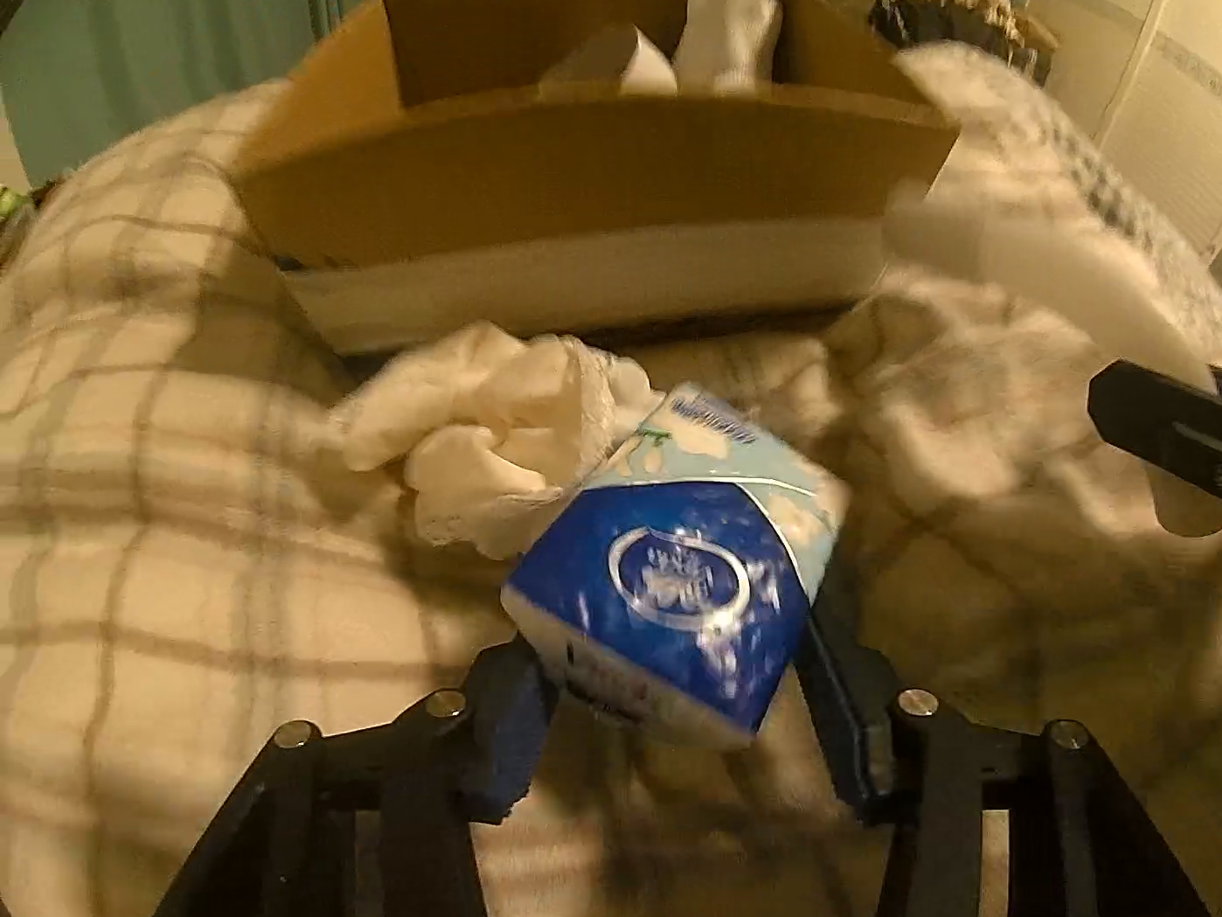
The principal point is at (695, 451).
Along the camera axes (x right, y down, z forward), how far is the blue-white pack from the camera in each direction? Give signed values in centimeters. (-0.2, 2.2, 9.2)
